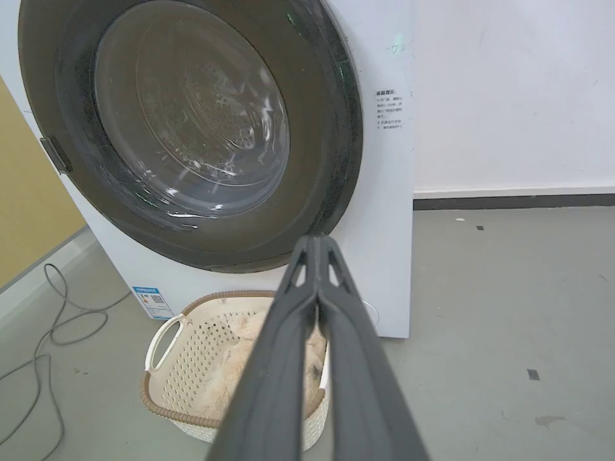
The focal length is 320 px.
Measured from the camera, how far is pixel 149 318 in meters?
0.836

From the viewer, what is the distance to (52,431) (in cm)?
61.4

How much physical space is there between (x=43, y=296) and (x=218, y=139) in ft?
3.077

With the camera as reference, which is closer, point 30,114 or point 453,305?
point 30,114

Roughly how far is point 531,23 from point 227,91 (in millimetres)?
721

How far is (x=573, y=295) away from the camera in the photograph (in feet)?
2.179

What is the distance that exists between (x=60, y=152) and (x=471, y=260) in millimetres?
899

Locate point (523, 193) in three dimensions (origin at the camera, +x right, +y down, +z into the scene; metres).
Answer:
(0.629, -0.109, 0.896)

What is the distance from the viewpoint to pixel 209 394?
539 mm

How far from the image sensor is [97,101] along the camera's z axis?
47.0 cm

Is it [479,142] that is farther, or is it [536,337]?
[479,142]

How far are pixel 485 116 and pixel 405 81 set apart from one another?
596 mm

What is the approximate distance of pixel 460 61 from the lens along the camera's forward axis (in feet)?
2.466

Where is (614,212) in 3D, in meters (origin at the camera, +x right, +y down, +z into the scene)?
(0.876, -0.050, 0.851)

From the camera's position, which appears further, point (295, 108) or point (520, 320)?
point (520, 320)

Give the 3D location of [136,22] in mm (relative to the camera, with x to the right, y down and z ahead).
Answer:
(-223, -272, 399)

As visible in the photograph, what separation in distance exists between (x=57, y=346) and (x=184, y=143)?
2.282 feet

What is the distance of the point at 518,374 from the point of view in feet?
1.820

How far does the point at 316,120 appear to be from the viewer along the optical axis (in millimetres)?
378

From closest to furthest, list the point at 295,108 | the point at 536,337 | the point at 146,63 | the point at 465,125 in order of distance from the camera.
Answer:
the point at 295,108 < the point at 146,63 < the point at 536,337 < the point at 465,125

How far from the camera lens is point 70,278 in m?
1.064

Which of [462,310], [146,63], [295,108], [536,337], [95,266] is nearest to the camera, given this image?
[295,108]

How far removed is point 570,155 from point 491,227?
0.277m
